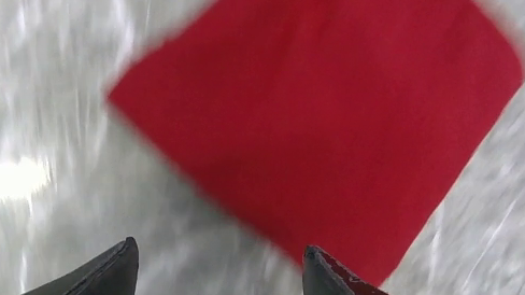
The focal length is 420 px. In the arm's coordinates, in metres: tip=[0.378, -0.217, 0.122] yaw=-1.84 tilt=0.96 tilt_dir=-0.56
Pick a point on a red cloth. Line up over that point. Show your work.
Red cloth: pixel (329, 97)
Where the gripper would land: (156, 235)
Error right in the image: about 0.113 m
Error up in the image: about 0.093 m
Image right, in the arm's axes = (cos(yaw), sin(yaw)) = (cos(-1.84), sin(-1.84)) = (-0.266, -0.964)
Image up, in the arm's axes = (-sin(yaw), cos(yaw)) = (0.964, -0.266)
Move = error right * image right + error up * image up = 0.113 * (-0.266, -0.964) + 0.093 * (0.964, -0.266) = (0.060, -0.134) m
New position = tip + move = (0.378, -0.217) + (0.060, -0.134) = (0.438, -0.351) m
Length of the move = sqrt(0.060^2 + (-0.134)^2) = 0.147 m
Lined up already (within 0.02 m)? 0.147 >= 0.02, so no
